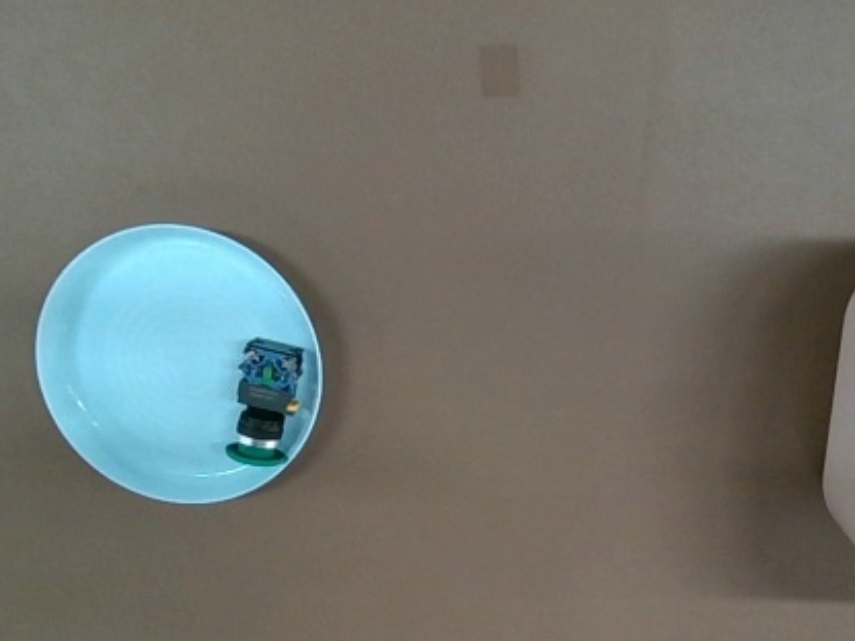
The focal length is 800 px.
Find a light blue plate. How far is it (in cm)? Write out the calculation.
Position in the image: (151, 317)
Opposite edges: (84, 458), (273, 269)
Span in pixels = sqrt((273 - 84)**2 + (458 - 269)**2) = 267 px
Actual span ~ 18.3 cm
Depth = focal length * actual span / span in pixels = 800 * 18.3 / 267 = 54.8 cm
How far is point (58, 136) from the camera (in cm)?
49.3
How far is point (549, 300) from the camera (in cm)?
51.9
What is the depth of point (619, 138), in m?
0.492
